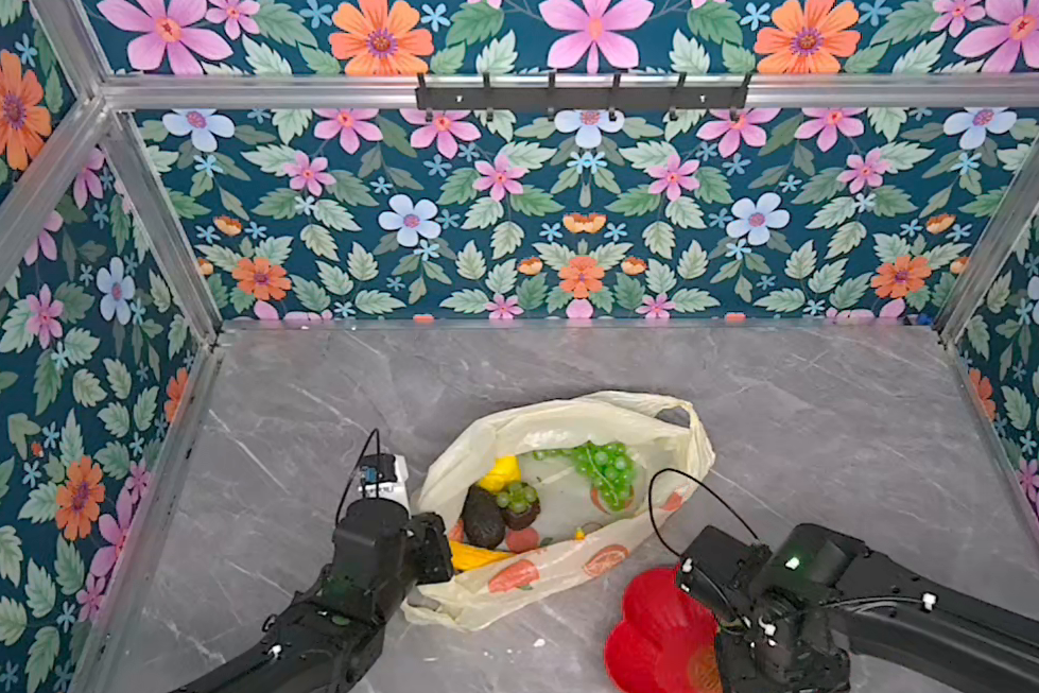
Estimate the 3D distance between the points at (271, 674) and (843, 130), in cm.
92.7
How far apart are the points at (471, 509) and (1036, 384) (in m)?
0.792
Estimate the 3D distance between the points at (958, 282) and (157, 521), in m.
1.228
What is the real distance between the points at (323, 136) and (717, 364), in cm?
65.2
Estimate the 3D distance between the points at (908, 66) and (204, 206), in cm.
94.5
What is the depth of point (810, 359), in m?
1.190
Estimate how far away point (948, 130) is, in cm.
101.1
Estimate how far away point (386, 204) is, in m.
1.098
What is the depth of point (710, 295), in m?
1.228
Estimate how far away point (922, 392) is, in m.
1.156
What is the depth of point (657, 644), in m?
0.899
